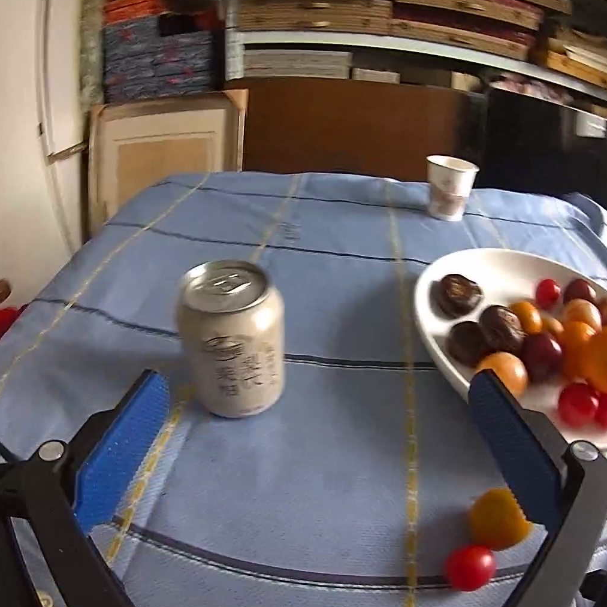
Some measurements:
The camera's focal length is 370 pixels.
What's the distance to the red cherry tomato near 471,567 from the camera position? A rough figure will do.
5 inches
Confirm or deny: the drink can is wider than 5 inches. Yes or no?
No
